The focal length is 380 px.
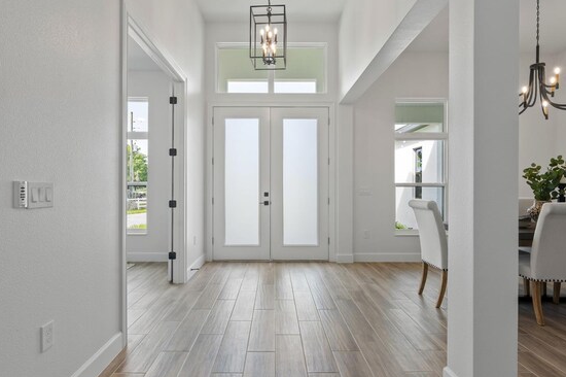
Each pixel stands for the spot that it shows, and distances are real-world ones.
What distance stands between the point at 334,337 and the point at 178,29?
11.5ft

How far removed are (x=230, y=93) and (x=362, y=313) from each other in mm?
3876

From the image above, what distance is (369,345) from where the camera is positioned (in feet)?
8.64

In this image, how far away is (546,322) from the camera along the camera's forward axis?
3159 mm

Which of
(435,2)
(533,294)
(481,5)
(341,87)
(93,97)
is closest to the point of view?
(481,5)

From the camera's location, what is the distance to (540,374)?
2.25 metres

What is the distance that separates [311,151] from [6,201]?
471 cm

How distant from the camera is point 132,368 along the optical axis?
89.0 inches

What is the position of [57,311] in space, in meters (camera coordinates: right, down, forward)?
(-1.07, 0.59, 1.80)

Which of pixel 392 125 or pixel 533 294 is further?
pixel 392 125

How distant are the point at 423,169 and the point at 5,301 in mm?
5705

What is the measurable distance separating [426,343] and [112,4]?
3097 millimetres

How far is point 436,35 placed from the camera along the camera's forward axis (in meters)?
5.40

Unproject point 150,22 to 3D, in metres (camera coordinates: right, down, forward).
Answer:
(-1.13, -1.41, 3.27)

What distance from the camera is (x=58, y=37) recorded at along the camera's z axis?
6.00ft

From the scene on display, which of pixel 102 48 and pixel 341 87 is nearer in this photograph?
pixel 102 48

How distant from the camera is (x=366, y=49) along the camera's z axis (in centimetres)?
404

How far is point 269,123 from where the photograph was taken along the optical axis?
19.2 feet

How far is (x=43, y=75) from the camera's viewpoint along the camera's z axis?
1718 millimetres

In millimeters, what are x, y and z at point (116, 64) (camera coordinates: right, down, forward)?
(-1117, -832, 2571)

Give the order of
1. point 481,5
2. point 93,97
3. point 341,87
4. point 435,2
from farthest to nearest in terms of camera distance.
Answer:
point 341,87, point 435,2, point 93,97, point 481,5

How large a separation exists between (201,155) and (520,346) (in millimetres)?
4284

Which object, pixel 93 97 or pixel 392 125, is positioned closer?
pixel 93 97
